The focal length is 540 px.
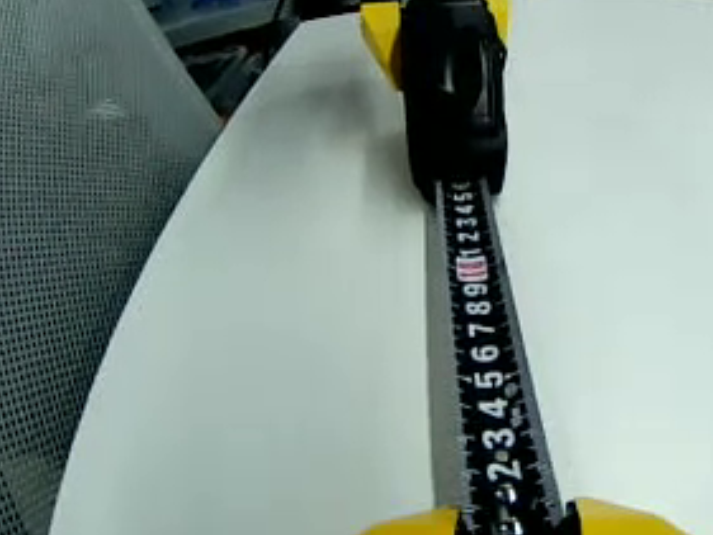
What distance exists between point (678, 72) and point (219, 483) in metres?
0.383

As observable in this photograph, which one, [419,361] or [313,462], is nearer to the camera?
[313,462]

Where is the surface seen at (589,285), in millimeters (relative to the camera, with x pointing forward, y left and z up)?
(185, -86, -7)

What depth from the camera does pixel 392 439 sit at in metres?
0.156

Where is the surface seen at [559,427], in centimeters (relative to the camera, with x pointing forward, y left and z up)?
(14.5, -5.8, -4.8)

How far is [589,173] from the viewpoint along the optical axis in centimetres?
23.9

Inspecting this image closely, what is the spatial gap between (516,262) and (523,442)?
0.093 m

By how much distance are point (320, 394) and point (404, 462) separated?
0.039m

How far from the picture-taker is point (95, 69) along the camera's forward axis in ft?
0.893

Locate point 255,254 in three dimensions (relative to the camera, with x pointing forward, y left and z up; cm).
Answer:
(24.2, 4.7, 0.5)

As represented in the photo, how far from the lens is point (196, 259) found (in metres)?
0.250

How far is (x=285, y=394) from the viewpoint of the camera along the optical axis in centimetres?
17.9

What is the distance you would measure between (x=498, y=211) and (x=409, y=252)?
45mm

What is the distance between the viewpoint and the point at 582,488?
12.8 cm

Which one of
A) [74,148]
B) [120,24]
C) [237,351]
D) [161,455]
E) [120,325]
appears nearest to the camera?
[161,455]

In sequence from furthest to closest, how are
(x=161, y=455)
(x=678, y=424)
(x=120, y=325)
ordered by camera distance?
(x=120, y=325), (x=161, y=455), (x=678, y=424)

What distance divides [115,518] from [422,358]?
12.1cm

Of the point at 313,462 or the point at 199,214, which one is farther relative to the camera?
the point at 199,214

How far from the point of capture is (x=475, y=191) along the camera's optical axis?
217 mm

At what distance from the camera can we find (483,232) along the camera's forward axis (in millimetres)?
197

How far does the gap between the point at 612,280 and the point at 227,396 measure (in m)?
0.148

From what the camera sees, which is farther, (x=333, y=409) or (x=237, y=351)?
(x=237, y=351)

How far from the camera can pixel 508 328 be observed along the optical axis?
6.23 inches
